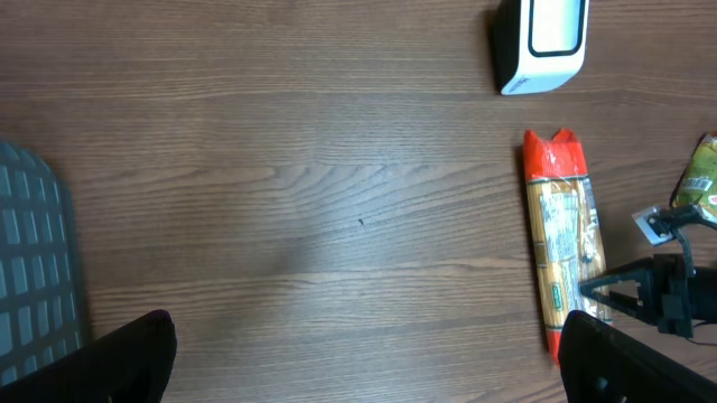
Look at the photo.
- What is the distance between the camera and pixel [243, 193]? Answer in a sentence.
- From the lens, pixel [243, 193] is about 0.414 m away.
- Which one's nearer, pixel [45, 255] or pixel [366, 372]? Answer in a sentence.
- Between pixel [45, 255] and pixel [366, 372], the one closer to the camera is pixel [45, 255].
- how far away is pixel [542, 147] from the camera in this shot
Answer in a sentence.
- Measured from the camera, pixel [542, 147] is 0.446 m away.
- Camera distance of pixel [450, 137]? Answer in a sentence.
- The range from the camera to pixel [450, 137] is 0.464 m.
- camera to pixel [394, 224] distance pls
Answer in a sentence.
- From the lens, pixel [394, 224] is about 0.442 m away.
